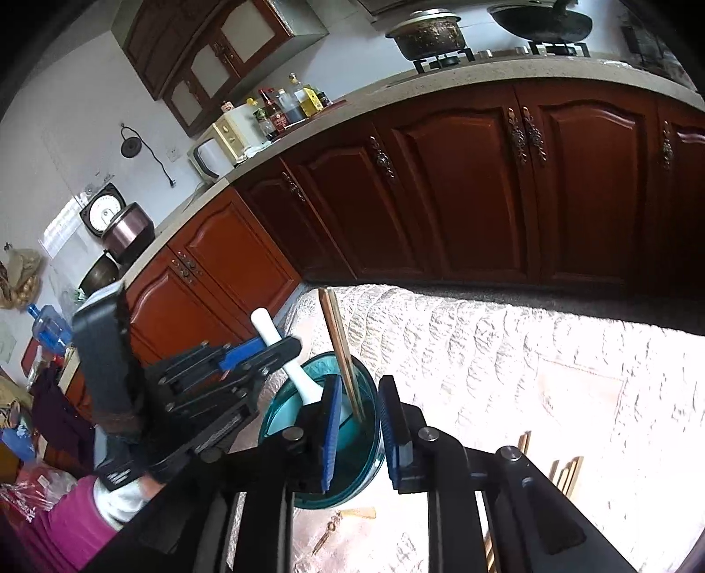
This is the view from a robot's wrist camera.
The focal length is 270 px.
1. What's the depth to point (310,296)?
44.9 centimeters
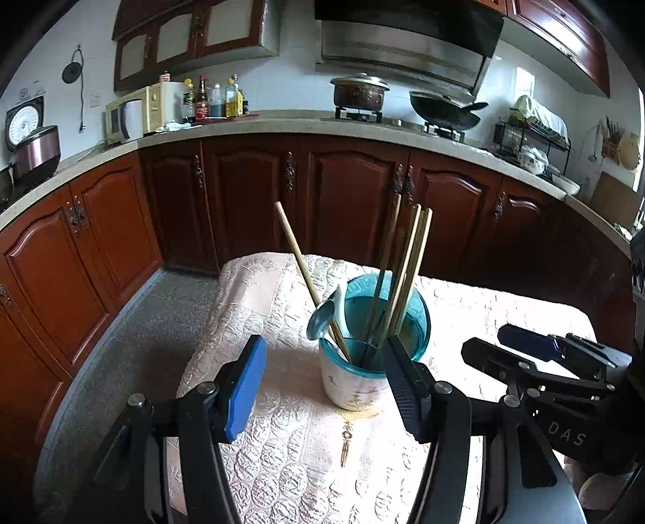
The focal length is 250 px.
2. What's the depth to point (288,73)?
103.9 centimeters
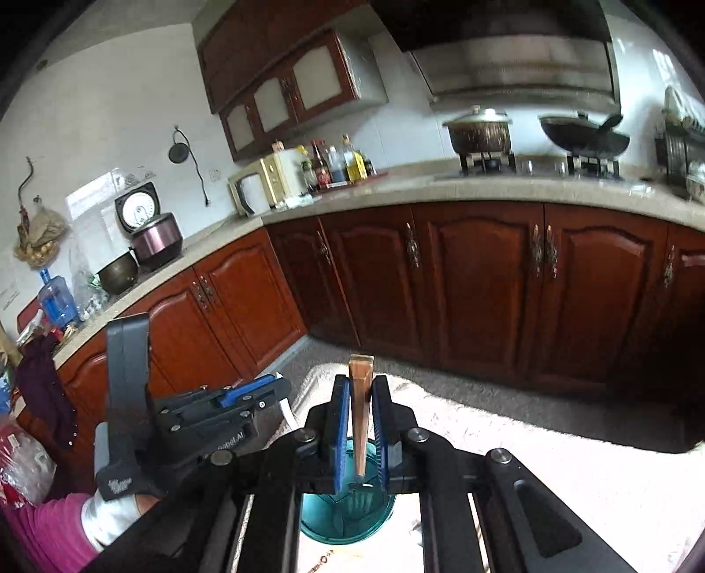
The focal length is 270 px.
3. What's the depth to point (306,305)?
146.5 centimeters
